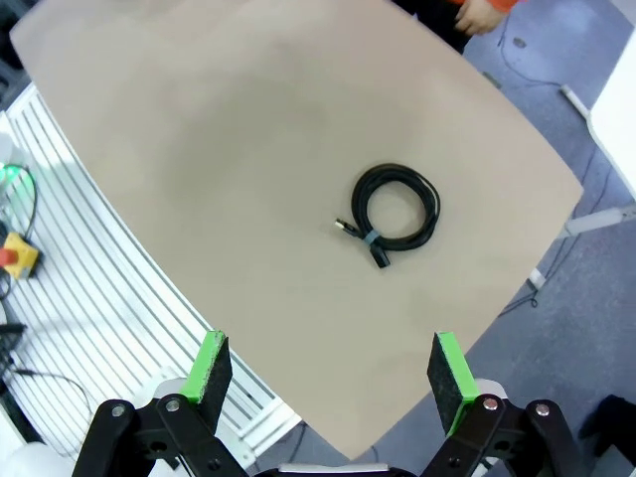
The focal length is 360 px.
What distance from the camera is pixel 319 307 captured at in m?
0.482

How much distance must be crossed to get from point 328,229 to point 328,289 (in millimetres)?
83

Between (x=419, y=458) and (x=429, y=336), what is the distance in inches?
46.47

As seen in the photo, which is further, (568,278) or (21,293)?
(568,278)

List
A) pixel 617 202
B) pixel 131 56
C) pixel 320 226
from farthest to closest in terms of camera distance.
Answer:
pixel 617 202 > pixel 131 56 > pixel 320 226

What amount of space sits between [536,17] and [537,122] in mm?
814

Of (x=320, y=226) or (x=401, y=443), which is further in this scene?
(x=401, y=443)

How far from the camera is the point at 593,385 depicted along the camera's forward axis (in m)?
1.333

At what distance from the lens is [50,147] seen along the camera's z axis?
65.5 centimetres

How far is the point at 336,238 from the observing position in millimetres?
494

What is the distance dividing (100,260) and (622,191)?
7.286 feet

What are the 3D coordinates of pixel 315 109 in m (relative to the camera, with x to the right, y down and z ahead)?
(-0.007, -0.204, 0.518)

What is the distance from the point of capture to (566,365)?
1346mm

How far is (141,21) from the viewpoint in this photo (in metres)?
0.540

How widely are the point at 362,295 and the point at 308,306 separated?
7.4 cm

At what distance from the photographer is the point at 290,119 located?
515 millimetres

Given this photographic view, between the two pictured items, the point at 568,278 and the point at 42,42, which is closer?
the point at 42,42

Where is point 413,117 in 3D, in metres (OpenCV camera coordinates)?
(0.144, -0.197, 0.521)

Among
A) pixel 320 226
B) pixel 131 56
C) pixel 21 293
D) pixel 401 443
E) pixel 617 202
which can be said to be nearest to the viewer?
pixel 320 226

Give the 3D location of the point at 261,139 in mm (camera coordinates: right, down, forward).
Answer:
(-85, -156, 510)

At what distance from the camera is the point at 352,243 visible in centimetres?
49.4

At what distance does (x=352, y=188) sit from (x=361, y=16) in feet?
1.074

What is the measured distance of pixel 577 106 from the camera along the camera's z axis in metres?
1.463
